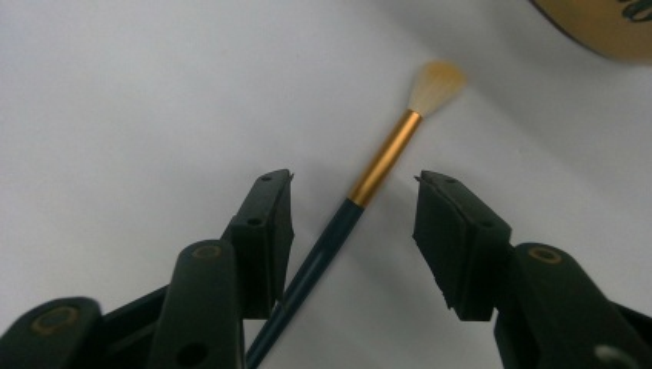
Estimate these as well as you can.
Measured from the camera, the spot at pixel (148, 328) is 6.2 cm away.
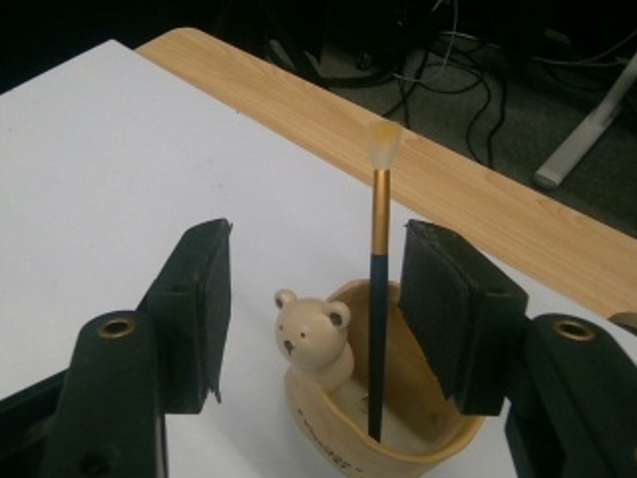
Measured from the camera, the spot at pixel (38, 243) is 29.6 cm away.
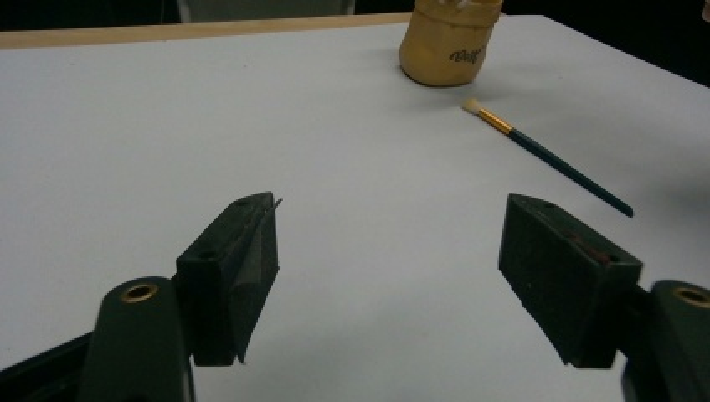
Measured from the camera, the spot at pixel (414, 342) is 16.9 cm away.
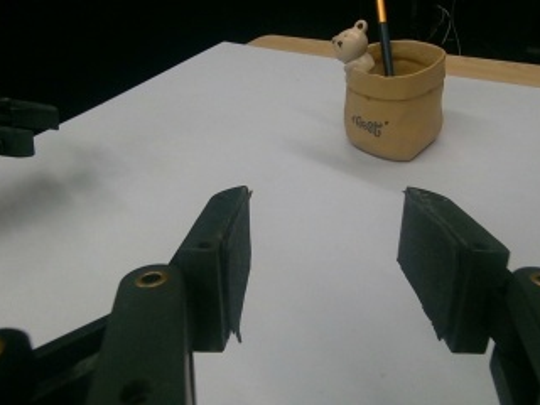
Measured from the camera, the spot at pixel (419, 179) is 28.7 cm away.
